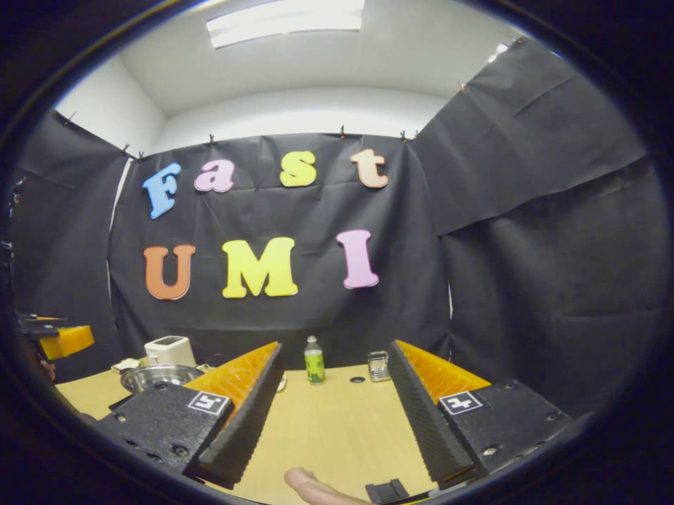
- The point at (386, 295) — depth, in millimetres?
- 1071mm
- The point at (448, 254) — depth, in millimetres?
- 1060mm
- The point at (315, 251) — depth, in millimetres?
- 1104mm
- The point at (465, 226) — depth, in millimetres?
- 915mm
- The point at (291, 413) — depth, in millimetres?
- 473mm
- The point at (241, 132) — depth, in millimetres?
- 1287mm
